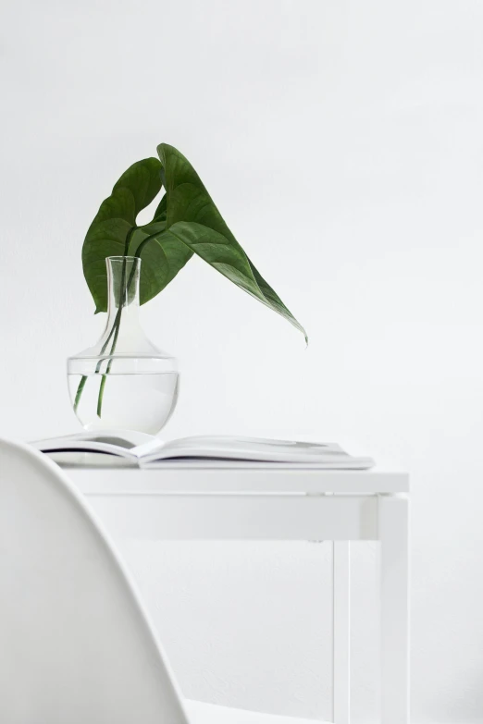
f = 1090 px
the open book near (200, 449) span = 0.4 m
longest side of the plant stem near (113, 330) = 0.3 m
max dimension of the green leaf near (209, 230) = 0.3 m
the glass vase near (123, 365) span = 0.2 m
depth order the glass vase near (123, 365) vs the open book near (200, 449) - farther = The glass vase
